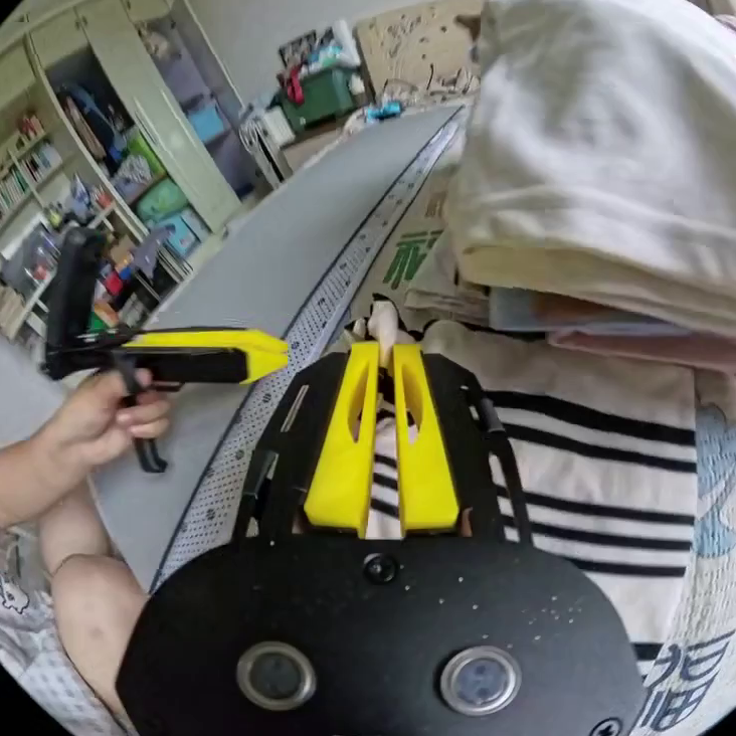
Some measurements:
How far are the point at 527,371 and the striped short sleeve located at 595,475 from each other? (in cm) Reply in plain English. The real-world distance between the point at 527,371 and the striped short sleeve located at 595,475 is approximately 8.4 cm.
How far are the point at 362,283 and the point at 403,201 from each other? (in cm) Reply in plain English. The real-world distance between the point at 362,283 and the point at 403,201 is approximately 19.5 cm.
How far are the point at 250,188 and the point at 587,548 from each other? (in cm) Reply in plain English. The real-world distance between the point at 250,188 and the point at 587,548 is approximately 351.3 cm.
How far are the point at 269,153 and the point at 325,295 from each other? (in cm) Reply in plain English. The real-world distance between the point at 269,153 and the point at 325,295 is approximately 223.3 cm.
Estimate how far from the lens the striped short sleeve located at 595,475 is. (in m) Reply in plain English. From the lens, the striped short sleeve located at 595,475 is about 0.133 m away.
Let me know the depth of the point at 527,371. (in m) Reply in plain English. The point at 527,371 appears at a camera distance of 0.177 m.
